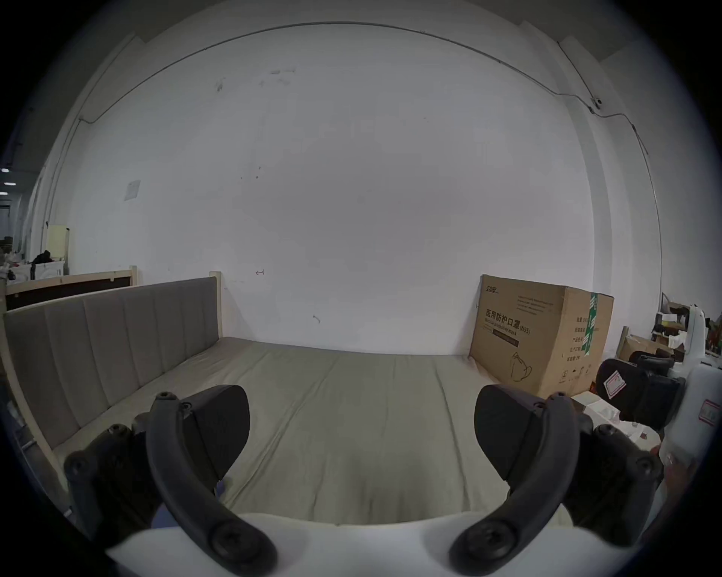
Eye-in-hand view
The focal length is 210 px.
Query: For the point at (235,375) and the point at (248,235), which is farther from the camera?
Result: point at (248,235)
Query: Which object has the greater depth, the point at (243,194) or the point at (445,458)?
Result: point at (243,194)
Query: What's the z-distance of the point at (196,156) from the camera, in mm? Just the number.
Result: 962
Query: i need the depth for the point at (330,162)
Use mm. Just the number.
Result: 1024
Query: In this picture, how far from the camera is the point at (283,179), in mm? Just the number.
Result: 1024
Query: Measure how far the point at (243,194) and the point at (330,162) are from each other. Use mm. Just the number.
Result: 523
